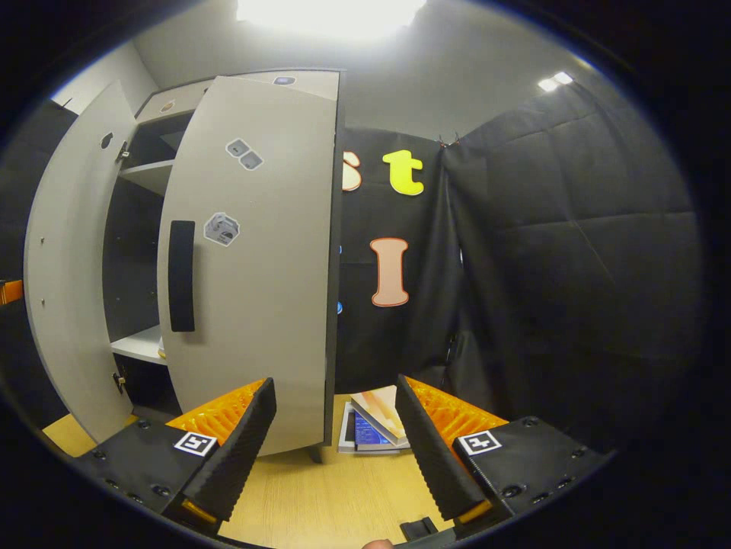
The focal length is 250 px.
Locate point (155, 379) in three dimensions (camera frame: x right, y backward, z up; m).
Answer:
(-0.573, -0.423, -0.334)

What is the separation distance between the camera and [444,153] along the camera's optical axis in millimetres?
1158

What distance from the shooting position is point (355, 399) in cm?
72.3

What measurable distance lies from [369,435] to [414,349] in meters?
0.595

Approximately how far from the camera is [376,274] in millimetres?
1080

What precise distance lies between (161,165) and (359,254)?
33.60 inches

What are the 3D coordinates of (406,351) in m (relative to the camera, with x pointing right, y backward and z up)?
(0.203, -1.106, -0.418)

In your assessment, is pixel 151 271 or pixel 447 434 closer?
pixel 447 434

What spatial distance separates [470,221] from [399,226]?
13.24 inches

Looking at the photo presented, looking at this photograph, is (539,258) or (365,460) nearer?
(365,460)

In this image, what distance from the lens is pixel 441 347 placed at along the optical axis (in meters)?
1.098

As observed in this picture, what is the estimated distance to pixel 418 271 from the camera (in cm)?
112.2

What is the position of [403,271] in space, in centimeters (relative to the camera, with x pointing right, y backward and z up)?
(17.8, -110.8, 1.8)

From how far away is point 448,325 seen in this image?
110.3 centimetres

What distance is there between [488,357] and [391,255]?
2.195ft

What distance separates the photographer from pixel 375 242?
1.081 m

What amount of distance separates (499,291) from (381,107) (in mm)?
1259

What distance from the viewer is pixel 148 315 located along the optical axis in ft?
1.523

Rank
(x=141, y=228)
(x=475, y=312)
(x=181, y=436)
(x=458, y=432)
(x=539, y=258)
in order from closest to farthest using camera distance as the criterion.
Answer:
(x=181, y=436), (x=458, y=432), (x=141, y=228), (x=539, y=258), (x=475, y=312)

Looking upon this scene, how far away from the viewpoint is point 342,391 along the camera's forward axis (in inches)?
41.52

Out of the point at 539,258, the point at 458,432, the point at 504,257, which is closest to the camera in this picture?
the point at 458,432

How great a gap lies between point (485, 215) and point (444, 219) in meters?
0.264

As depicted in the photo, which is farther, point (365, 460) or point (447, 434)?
point (365, 460)
